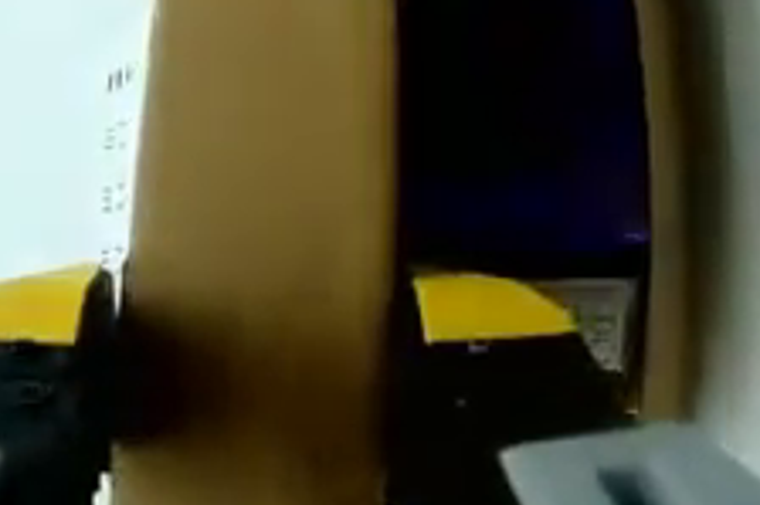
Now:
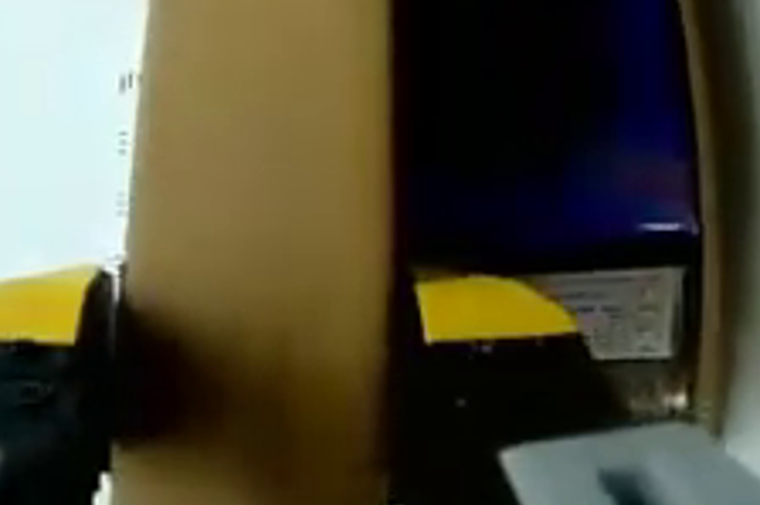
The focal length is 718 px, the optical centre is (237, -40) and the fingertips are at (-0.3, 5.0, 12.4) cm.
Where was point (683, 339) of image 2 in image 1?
[633, 352]
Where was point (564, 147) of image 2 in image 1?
[522, 148]
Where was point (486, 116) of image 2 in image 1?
[448, 116]
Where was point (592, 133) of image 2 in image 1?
[556, 135]
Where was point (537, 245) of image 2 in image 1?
[501, 251]
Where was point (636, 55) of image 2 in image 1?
[597, 55]
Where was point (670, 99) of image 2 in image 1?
[628, 99]
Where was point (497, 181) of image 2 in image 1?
[456, 181]
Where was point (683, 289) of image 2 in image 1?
[635, 301]
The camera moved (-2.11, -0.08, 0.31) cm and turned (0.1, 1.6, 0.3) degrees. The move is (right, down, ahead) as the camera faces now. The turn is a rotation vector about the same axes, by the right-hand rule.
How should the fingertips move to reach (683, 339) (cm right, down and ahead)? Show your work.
Match in image 1: (633, 352)
Lens distortion: too large to triangulate
Estimated depth ≈ 15.6 cm
Right of the camera ≈ 12.9 cm
Down from the camera ≈ 11.0 cm
Offset = (right, down, depth) − fingertips = (12.9, 11.0, 15.6) − (-0.3, 5.0, 12.4) = (13.2, 6.0, 3.2) cm
Between the fingers? no
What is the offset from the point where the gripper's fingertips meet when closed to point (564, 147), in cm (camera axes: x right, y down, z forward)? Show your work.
Match in image 1: (522, 148)
Lens distortion: too large to triangulate
Estimated depth ≈ 21.4 cm
Right of the camera ≈ 10.8 cm
Down from the camera ≈ 6.2 cm
Offset = (right, down, depth) − fingertips = (10.8, 6.2, 21.4) − (-0.3, 5.0, 12.4) = (11.1, 1.2, 9.0) cm
Between the fingers? no
